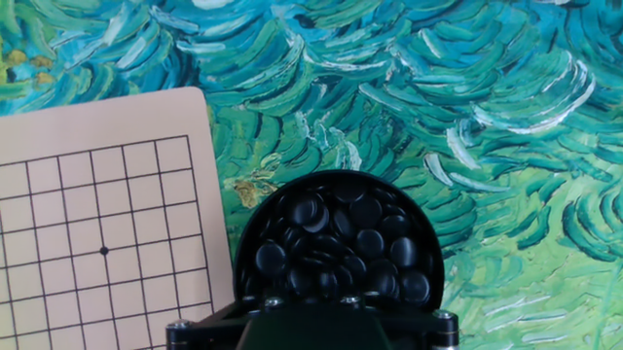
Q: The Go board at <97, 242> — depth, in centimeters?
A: 31.1 cm.
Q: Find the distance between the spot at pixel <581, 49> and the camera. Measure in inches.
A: 13.0 in.
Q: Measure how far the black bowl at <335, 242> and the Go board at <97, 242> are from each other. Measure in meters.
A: 0.169 m.
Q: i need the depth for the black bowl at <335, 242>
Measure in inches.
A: 11.1 in.
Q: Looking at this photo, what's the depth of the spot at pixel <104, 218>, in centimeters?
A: 31.2 cm.
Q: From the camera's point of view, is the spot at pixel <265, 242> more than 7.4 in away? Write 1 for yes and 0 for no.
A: 1
